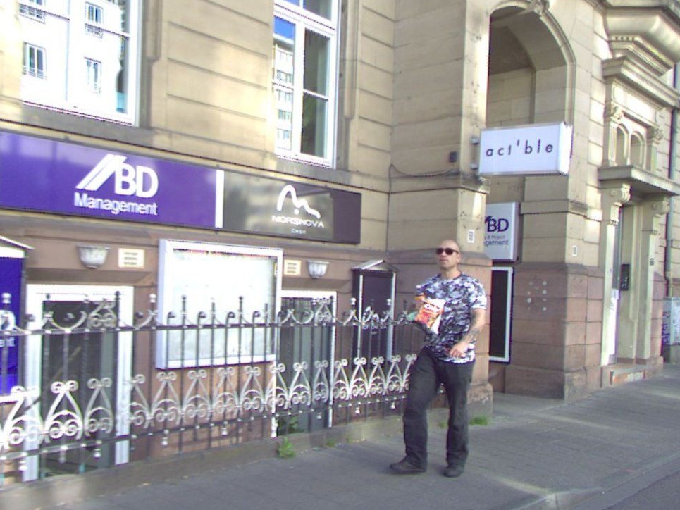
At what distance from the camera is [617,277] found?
11.9m

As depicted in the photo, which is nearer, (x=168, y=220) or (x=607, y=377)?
(x=168, y=220)

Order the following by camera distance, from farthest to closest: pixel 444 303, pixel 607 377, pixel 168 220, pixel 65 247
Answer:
pixel 607 377 > pixel 168 220 > pixel 444 303 > pixel 65 247

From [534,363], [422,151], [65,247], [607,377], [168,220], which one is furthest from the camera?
[607,377]

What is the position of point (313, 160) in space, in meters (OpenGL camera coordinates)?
(-0.31, 1.01, -7.95)

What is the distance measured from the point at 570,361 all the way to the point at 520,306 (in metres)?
0.98

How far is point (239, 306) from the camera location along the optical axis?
558 centimetres

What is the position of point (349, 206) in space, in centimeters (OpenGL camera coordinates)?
(7, 52, -800)

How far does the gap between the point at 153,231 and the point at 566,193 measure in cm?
666

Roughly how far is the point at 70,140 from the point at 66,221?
61 cm

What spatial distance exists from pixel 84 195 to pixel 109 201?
0.26 m

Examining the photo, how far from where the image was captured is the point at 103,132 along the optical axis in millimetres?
5428

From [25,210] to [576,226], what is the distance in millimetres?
7914

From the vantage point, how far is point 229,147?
6.54 meters

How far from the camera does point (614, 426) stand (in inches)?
338

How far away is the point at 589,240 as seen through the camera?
1104 cm

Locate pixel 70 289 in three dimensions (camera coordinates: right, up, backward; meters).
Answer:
(-2.12, -0.26, -5.24)

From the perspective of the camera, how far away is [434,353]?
221 inches

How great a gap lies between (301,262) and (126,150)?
7.73ft

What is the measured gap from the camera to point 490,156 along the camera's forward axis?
8.22 m

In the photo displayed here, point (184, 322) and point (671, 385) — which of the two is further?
point (671, 385)

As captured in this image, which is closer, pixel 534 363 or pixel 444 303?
pixel 444 303

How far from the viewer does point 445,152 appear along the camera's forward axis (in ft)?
27.2
